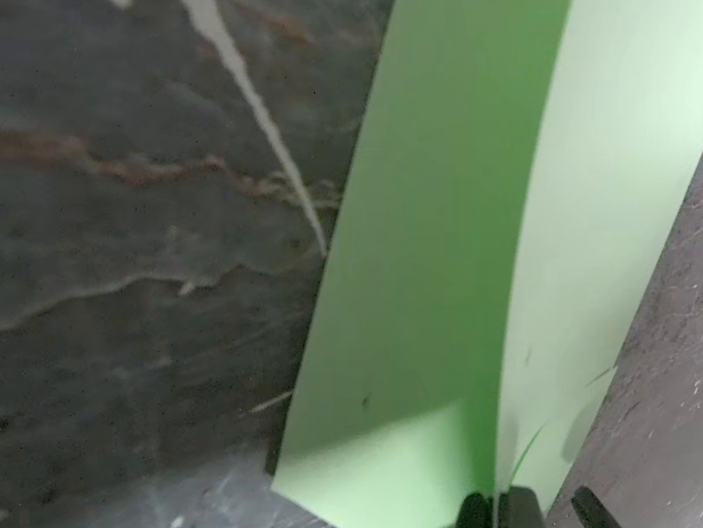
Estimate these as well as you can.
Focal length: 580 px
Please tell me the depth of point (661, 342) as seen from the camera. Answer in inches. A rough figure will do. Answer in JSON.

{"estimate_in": 7}

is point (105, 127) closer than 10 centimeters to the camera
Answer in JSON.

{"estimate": true}

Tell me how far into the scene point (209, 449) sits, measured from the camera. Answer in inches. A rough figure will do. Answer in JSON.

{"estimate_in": 3}

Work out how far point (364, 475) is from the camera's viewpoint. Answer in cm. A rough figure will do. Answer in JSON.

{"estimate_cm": 11}

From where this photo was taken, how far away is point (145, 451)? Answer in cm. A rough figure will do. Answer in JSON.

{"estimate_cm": 8}

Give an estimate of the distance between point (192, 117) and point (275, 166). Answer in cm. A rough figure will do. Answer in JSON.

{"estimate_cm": 1}

